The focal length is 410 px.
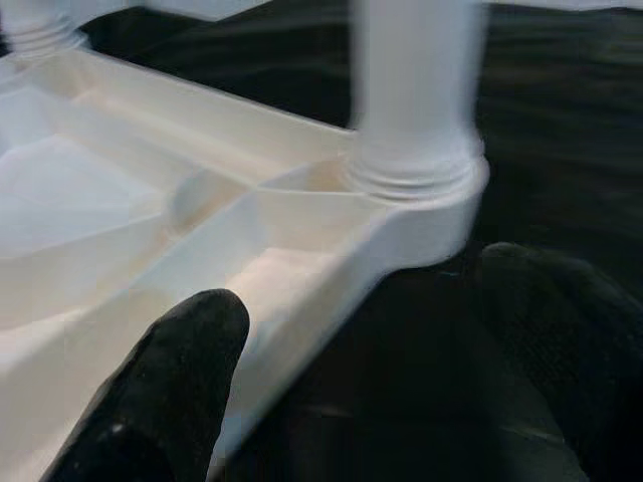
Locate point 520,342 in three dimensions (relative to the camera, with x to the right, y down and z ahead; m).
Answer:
(0.042, 0.023, 0.086)

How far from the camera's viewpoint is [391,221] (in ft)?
0.505

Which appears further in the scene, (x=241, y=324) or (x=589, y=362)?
(x=241, y=324)

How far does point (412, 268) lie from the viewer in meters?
0.162

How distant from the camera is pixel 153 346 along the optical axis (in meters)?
0.074

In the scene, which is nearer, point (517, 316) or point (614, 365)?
point (614, 365)

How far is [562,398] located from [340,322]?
0.300 feet

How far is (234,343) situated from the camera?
9.1cm

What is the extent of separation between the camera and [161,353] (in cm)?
7.1

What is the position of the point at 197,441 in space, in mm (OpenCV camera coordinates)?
(-24, 39, 78)

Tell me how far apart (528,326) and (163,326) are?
0.074 metres

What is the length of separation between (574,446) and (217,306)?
2.86 inches

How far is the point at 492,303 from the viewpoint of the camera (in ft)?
0.296

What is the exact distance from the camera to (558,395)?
76 millimetres

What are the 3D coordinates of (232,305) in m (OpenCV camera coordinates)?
(-0.020, 0.016, 0.092)

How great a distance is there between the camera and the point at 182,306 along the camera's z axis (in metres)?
0.087

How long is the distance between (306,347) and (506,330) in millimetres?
71

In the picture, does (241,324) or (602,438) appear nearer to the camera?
(602,438)

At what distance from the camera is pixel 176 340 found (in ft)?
0.238

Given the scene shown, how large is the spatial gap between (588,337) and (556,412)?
21 mm
